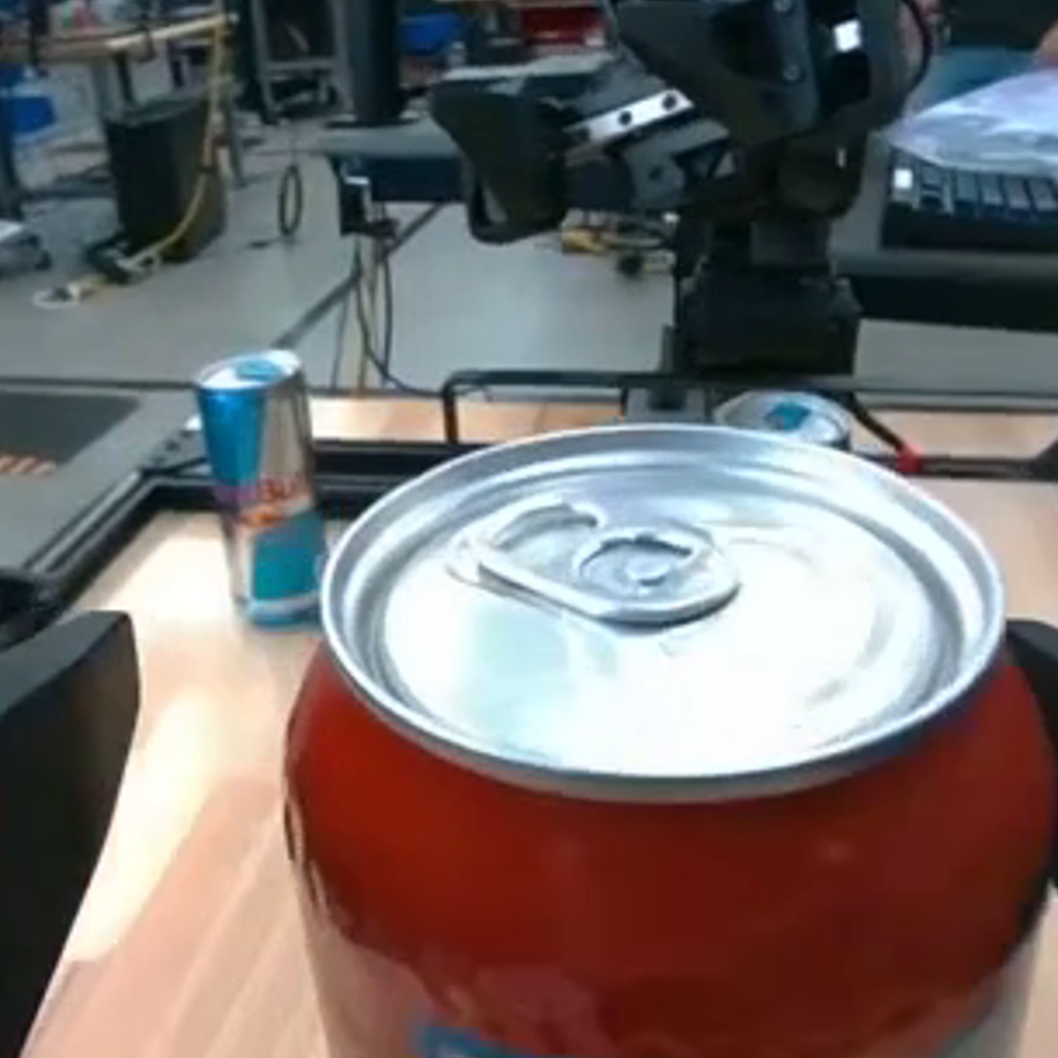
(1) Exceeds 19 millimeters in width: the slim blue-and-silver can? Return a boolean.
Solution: True
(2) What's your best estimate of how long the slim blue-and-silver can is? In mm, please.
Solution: 137 millimeters.
